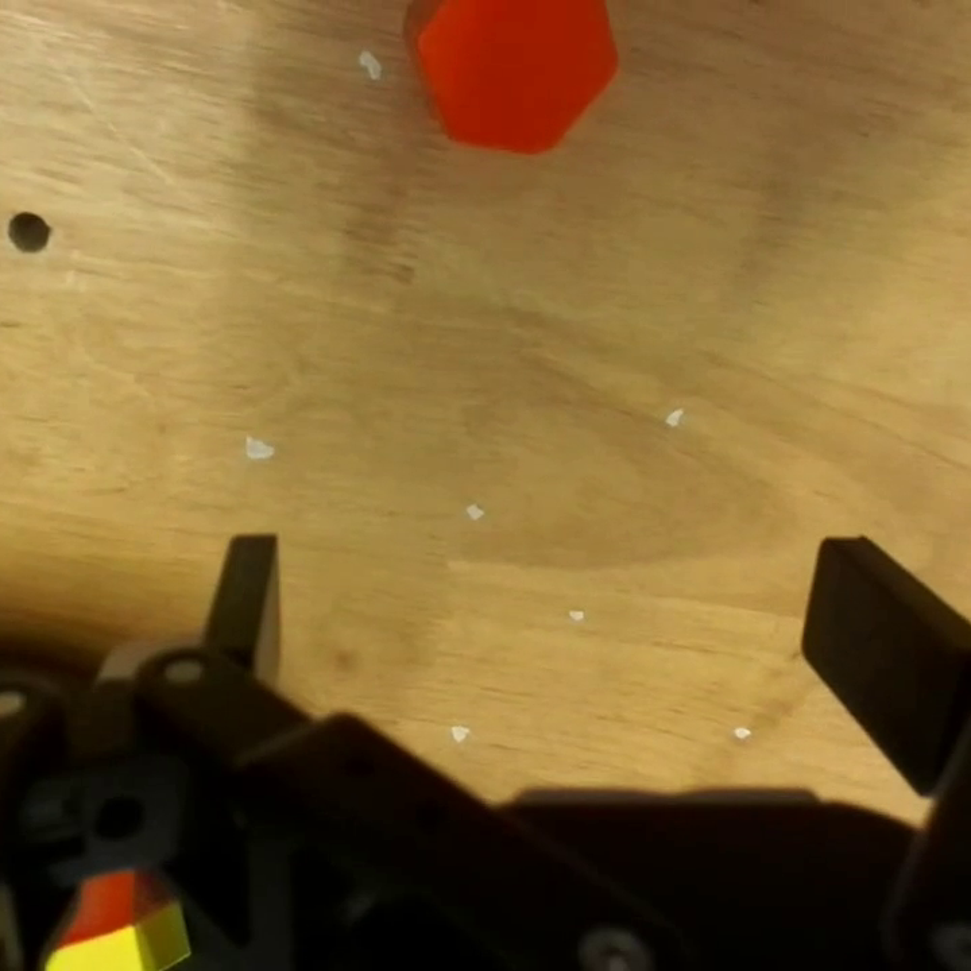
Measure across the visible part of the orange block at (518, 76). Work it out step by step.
Real size ≈ 3.7 cm
Edge pixels: (422, 76), (612, 76)
Size in pixels = 612 - 422 = 190 px
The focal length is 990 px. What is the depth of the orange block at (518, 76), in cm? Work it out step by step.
Distance from the camera = focal length * real size / size in pixels = 990 * 3.7 / 190 = 19.3 cm
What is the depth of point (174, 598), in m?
0.287
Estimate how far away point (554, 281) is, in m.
0.243
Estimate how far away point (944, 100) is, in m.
0.226
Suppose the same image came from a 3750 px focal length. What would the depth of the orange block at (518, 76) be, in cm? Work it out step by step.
Distance from the camera = focal length * real size / size in pixels = 3750 * 3.7 / 190 = 73.0 cm
